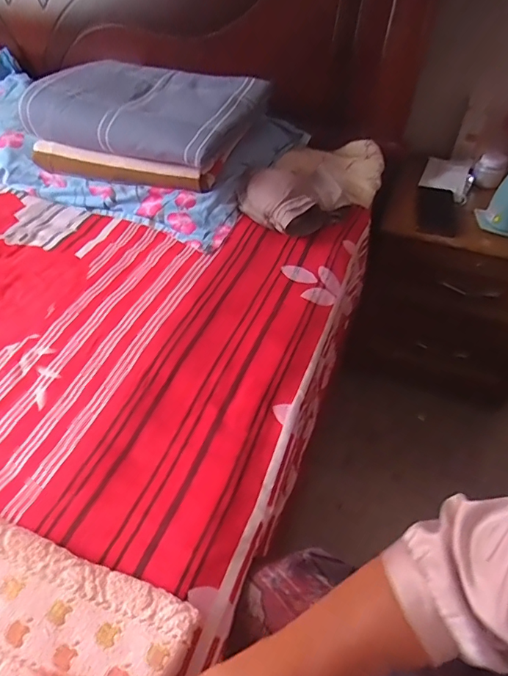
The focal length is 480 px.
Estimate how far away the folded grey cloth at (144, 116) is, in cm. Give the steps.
Endpoints: (20, 98), (249, 125)
Actual span ≈ 43.7 cm
Span in the image = √((249 − 20)² + (125 − 98)²) = 231 px
Depth = focal length × actual span / span in the image = 480 × 43.7 / 231 = 90.8 cm
